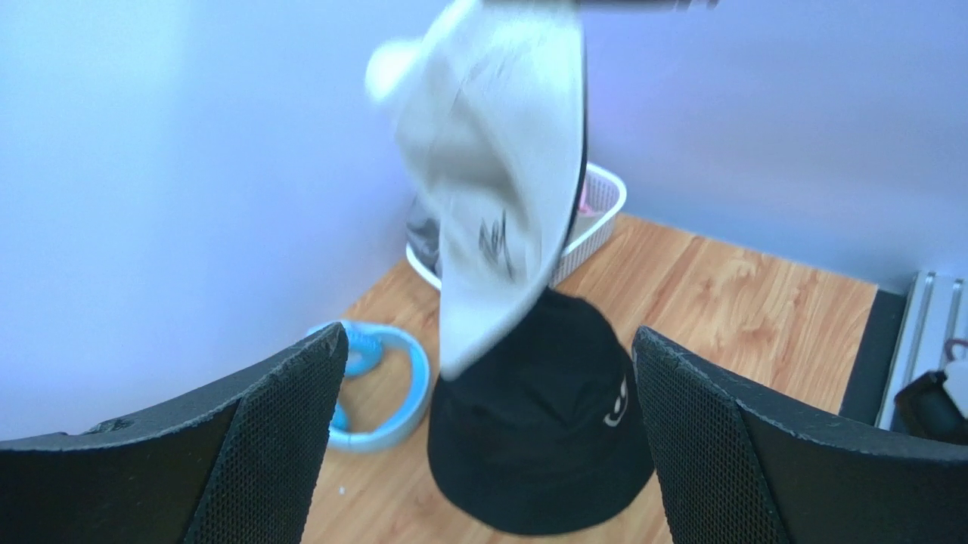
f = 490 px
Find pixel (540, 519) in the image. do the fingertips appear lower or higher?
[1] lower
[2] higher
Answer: 2
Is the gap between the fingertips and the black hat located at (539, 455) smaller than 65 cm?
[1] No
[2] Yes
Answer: 2
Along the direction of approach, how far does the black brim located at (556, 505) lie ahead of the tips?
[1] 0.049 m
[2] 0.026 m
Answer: 1
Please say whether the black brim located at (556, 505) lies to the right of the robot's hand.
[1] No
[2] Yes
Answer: 2
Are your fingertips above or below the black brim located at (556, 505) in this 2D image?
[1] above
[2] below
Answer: 1
